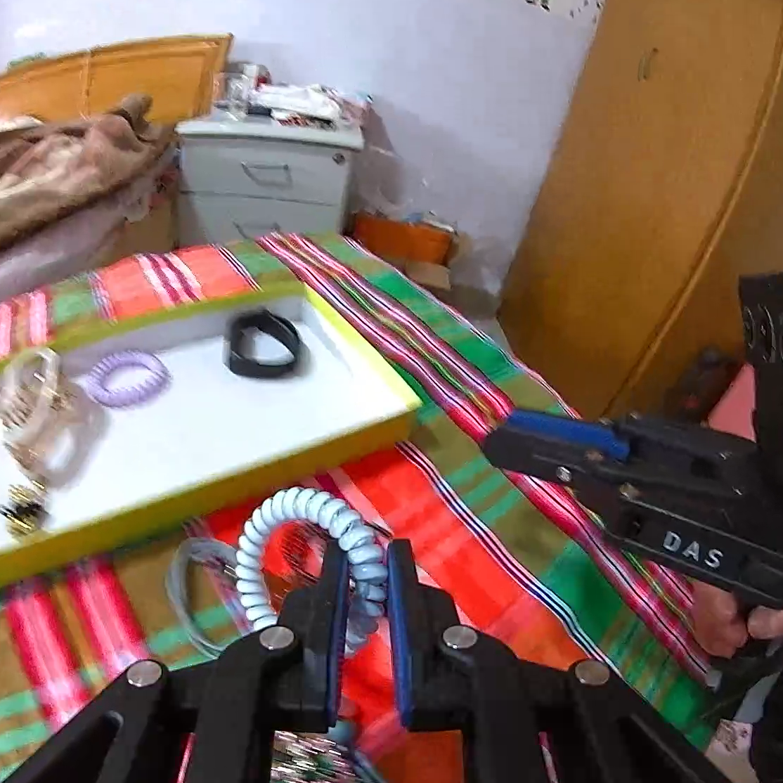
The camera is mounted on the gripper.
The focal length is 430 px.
1. To grasp the black wristband @ (260,320), what opening width is needed? A rough figure will do. Don't use digits.
five centimetres
2. distance the white nightstand @ (252,178) and the wooden wardrobe @ (631,228)
A rough figure will do. Don't use digits.
eighty-three centimetres
